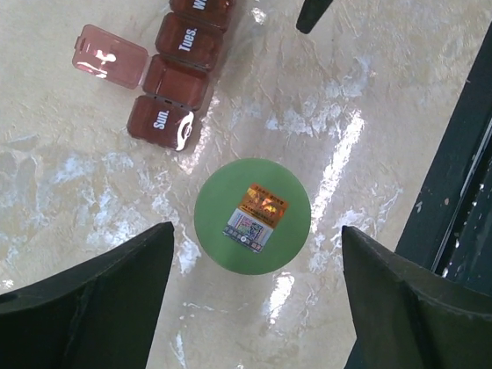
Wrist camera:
Query: is the gripper right of the cap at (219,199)
(Y/N)
Result: Y
